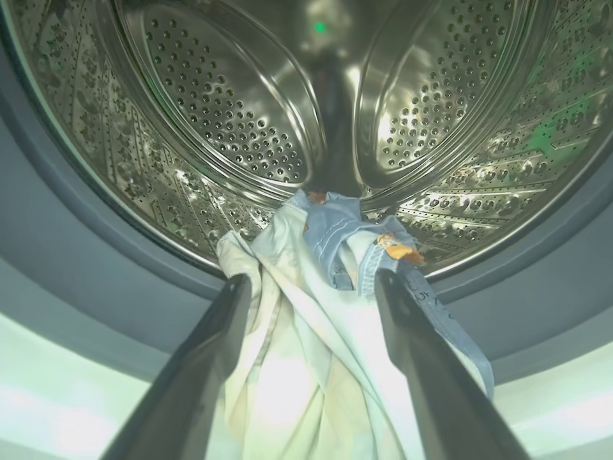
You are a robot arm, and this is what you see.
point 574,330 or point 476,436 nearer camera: point 476,436
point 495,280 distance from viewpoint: 0.181 metres
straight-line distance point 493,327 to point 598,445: 0.077 metres
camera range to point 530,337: 0.148 metres
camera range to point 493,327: 0.166 metres
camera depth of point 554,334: 0.140 metres
